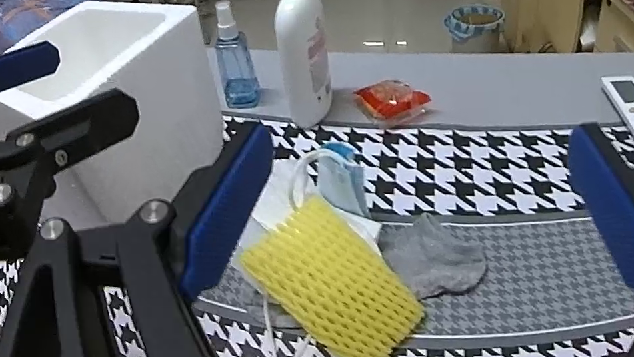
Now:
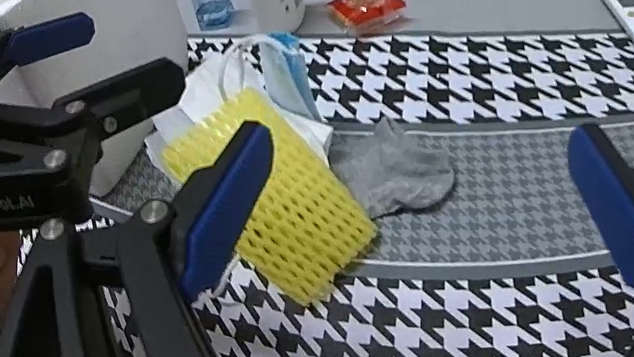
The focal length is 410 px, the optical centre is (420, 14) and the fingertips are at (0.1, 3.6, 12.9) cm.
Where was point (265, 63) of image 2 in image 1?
[324, 171]
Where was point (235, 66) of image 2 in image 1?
[301, 176]
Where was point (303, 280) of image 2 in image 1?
[367, 354]
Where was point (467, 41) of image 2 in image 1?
[486, 136]
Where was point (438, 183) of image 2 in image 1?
[473, 270]
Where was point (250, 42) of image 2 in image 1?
[314, 156]
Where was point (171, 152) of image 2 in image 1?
[249, 255]
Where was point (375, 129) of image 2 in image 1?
[414, 222]
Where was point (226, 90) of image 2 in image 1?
[295, 198]
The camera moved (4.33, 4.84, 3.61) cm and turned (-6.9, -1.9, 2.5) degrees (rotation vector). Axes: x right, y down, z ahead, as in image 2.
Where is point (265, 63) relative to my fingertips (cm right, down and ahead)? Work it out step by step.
In image 1: (324, 171)
Lens distortion: large, but it has little effect on this depth
With the camera's turn undone = (324, 171) rotated by (6.9, 1.9, -2.5) degrees = (347, 119)
Parallax in x = 347 - 265 = 82 px
Pixels from centre = 347 - 420 = -73 px
Depth = (focal length · move right - pixels from centre · move ahead) / parallax = (410 · 4.33 - (-73) · 3.61) / 82 = (1775.3 - (-263.53)) / 82 = 2038.83 / 82 = 24.9 cm
Right of the camera ≈ -9.9 cm
Down from the camera ≈ 3.2 cm
Offset = (right, down, depth) - fingertips = (-9.9, 3.2, 24.9) - (0.1, 3.6, 12.9) = (-10.0, -0.4, 12.0) cm
Is that point where the fingertips would close? no
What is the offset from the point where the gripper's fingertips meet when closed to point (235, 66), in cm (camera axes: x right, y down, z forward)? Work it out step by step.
In image 1: (301, 176)
Lens distortion: large, but it has little effect on this depth
With the camera's turn undone = (301, 176) rotated by (6.9, 1.9, -2.5) degrees = (326, 125)
Parallax in x = 326 - 235 = 91 px
Pixels from centre = 326 - 420 = -94 px
Depth = (focal length · move right - pixels from centre · move ahead) / parallax = (410 · 4.33 - (-94) · 3.61) / 91 = (1775.3 - (-339.34)) / 91 = 2114.64 / 91 = 23.2 cm
Right of the camera ≈ -11.4 cm
Down from the camera ≈ 3.2 cm
Offset = (right, down, depth) - fingertips = (-11.4, 3.2, 23.2) - (0.1, 3.6, 12.9) = (-11.5, -0.4, 10.3) cm
Is that point where the fingertips would close? no
